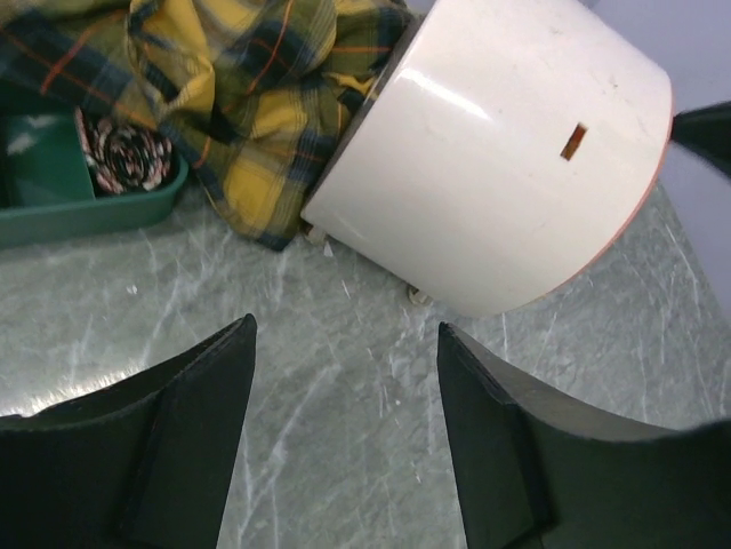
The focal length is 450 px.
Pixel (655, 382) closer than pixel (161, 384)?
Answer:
No.
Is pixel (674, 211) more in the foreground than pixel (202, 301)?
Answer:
No.
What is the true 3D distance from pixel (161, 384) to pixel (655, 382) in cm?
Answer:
67
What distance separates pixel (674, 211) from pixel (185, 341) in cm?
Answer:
75
